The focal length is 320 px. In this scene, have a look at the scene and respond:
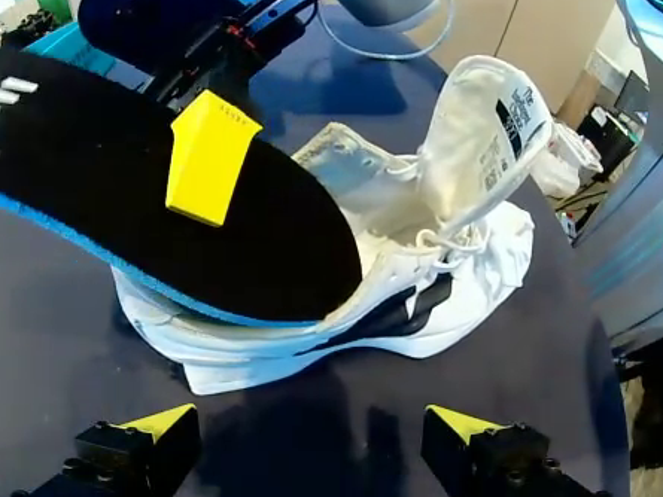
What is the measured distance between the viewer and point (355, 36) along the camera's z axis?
1.808 ft

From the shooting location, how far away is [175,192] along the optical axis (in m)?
0.082

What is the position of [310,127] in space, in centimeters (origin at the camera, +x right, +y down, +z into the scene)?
(-2.2, -13.8, 33.9)

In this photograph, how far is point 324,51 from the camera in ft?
1.581

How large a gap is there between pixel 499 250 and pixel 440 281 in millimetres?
43

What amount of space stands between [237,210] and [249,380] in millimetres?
122

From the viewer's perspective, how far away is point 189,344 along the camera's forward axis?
0.127 m

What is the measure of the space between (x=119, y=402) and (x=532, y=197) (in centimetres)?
46.2

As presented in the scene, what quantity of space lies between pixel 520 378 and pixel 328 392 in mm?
158

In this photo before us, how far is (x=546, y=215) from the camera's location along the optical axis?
316 millimetres

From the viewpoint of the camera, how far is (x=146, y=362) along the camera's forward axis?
0.602 feet

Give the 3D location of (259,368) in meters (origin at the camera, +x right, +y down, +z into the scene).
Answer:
(-0.042, 0.070, 0.171)

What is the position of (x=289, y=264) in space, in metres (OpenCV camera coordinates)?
(-0.015, 0.006, 0.113)

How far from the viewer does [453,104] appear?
13.6cm

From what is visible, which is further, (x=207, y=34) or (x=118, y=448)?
(x=207, y=34)

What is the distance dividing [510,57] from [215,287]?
8.834 feet

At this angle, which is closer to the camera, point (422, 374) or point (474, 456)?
point (474, 456)

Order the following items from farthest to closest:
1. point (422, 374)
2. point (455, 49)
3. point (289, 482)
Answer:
point (455, 49) > point (422, 374) > point (289, 482)

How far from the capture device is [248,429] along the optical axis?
0.170 m

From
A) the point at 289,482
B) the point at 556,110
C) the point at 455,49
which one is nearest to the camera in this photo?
the point at 289,482

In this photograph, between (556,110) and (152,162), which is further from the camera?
(556,110)

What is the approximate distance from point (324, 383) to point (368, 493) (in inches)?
3.21

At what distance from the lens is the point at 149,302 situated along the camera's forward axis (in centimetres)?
11.4
